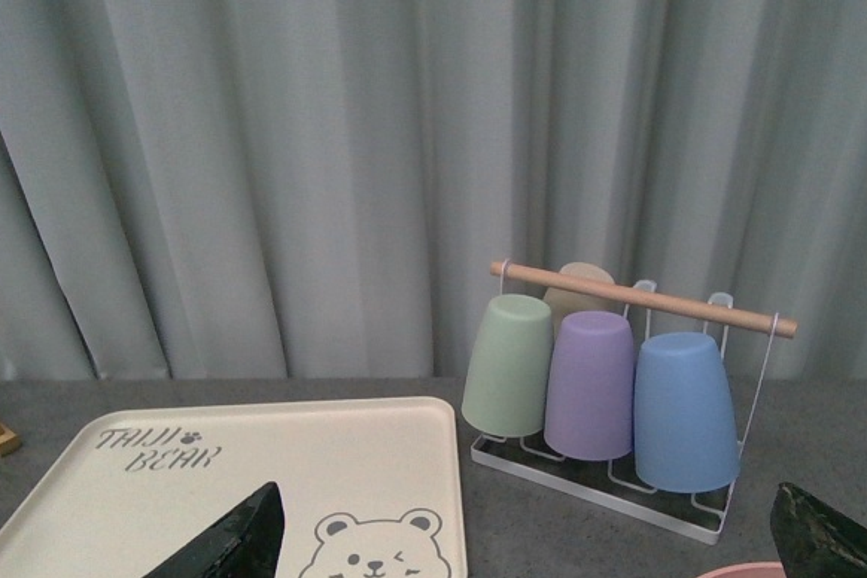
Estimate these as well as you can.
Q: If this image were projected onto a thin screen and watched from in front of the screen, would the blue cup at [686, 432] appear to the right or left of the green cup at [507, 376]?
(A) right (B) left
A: (A) right
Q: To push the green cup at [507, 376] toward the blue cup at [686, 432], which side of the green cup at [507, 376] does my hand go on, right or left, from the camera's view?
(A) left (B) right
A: (A) left
